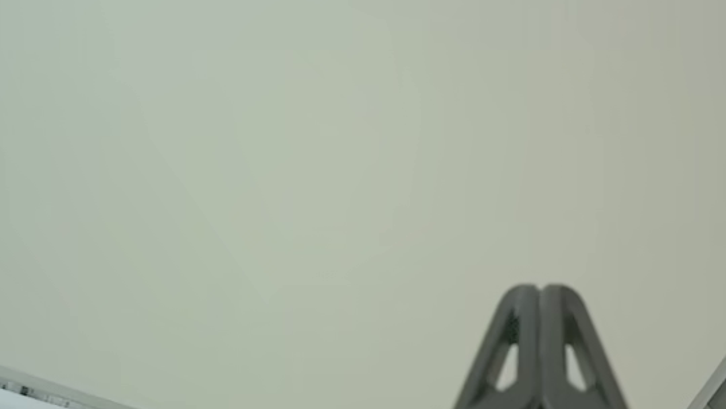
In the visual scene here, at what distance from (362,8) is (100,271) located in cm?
47.2

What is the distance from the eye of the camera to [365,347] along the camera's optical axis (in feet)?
2.933

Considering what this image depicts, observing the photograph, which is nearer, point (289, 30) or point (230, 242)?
point (289, 30)

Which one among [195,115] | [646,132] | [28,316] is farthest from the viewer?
[28,316]

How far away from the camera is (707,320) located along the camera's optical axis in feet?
2.535

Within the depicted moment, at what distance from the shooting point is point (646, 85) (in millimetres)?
671

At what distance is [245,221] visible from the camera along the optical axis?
0.843m

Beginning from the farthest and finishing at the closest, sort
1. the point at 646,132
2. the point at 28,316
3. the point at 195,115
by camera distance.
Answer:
the point at 28,316 → the point at 195,115 → the point at 646,132

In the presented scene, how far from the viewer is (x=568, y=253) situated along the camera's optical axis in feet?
2.540

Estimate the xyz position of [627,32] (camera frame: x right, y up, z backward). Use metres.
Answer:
(0.264, 0.178, -0.654)

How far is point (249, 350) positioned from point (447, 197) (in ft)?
1.155

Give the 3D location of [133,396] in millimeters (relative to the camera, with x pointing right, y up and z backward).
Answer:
(-313, -269, -1007)

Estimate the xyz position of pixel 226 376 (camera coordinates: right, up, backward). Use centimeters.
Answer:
(-18.2, -23.5, -95.8)

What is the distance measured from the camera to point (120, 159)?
83.9 centimetres

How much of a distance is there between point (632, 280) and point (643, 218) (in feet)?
0.285

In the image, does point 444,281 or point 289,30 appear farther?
point 444,281

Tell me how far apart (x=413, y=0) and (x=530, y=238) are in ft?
0.960

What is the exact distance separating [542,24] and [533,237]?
0.804 ft

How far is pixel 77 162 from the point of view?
852 millimetres

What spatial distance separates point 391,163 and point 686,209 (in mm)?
345

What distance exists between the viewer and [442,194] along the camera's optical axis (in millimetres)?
776

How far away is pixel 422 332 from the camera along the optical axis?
867mm

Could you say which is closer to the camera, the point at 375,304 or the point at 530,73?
the point at 530,73
